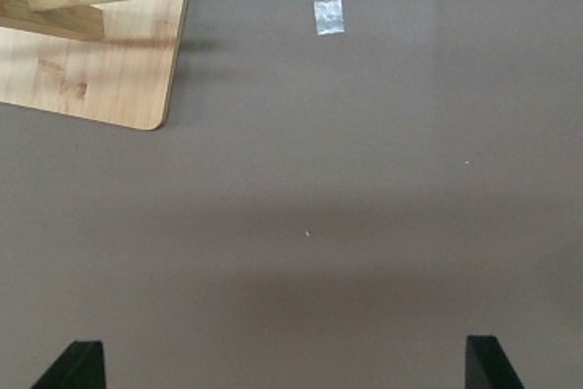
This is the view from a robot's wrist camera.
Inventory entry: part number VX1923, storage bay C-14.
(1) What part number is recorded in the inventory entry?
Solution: VX1923
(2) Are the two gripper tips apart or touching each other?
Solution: Apart
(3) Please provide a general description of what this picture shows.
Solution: The picture shows a mostly bare grey-brown surface with part of a wooden object at the upper left, a small shiny silvery strip at the top edge, and two dark gripper tips at the bottom corners.
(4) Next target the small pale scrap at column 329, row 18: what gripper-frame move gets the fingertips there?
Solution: right 0.5in, up 4.6in and forward 14.8in
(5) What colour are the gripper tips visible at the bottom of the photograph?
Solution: Black
